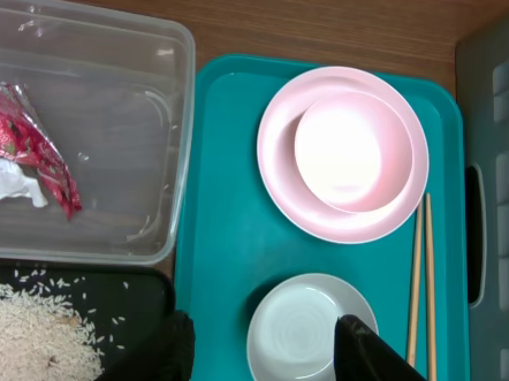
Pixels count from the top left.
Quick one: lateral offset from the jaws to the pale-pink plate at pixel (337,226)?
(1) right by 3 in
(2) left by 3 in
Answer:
(1) right by 3 in
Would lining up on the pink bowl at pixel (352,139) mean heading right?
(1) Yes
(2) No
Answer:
(1) Yes
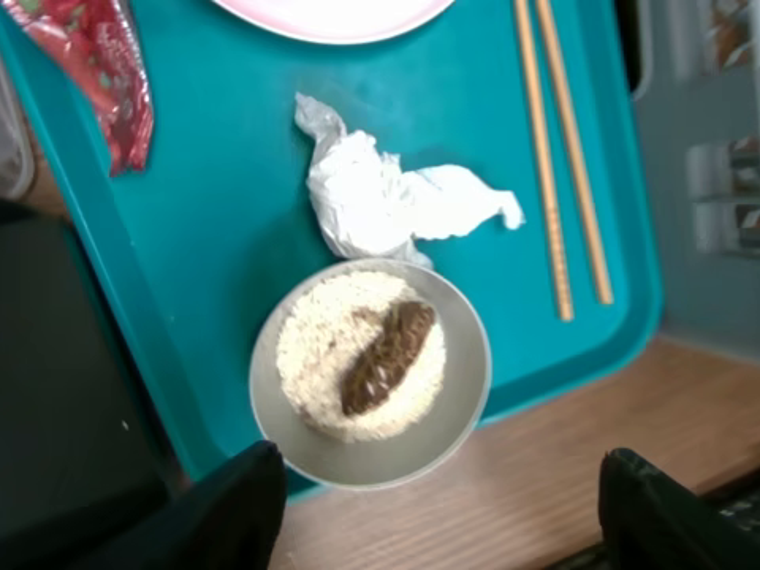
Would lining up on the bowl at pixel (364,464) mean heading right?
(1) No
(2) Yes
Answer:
(1) No
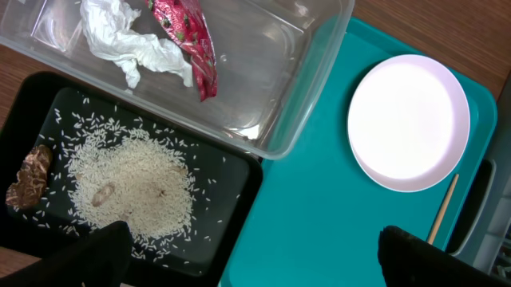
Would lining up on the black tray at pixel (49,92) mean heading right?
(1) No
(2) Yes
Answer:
(1) No
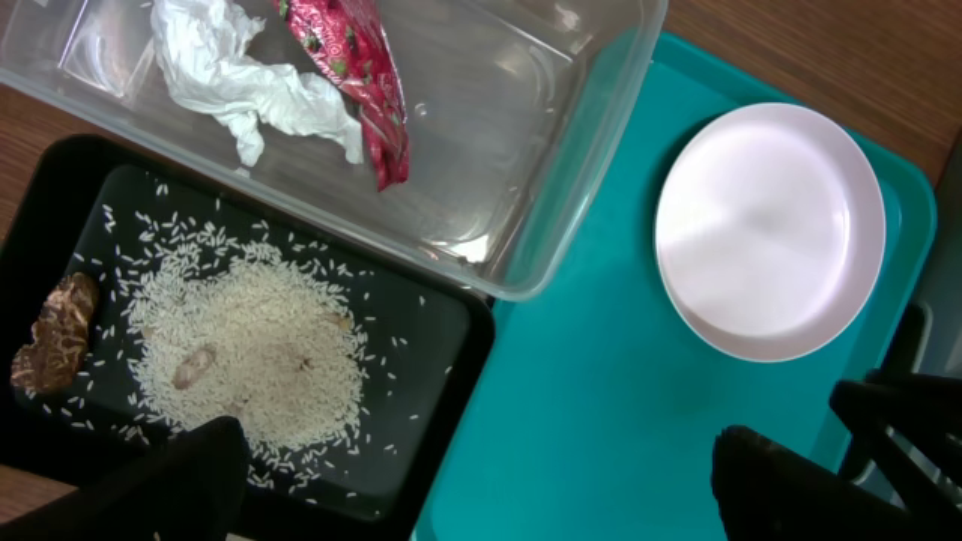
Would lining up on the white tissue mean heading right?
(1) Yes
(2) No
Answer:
(2) No
